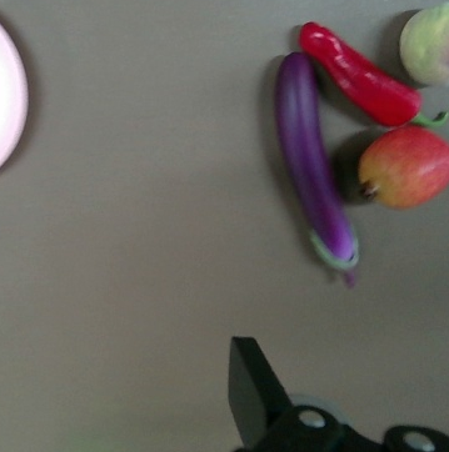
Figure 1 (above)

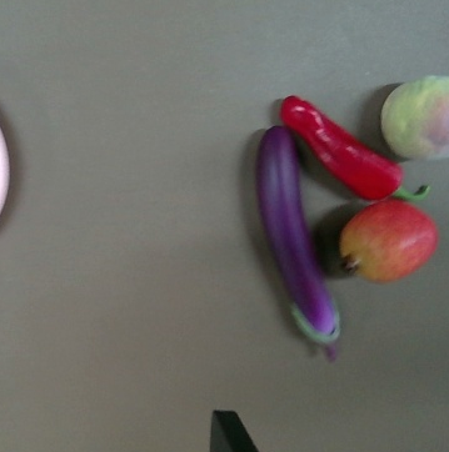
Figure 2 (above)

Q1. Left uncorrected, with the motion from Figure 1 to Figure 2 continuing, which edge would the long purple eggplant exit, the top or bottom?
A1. Bottom

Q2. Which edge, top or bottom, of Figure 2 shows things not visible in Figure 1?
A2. Top

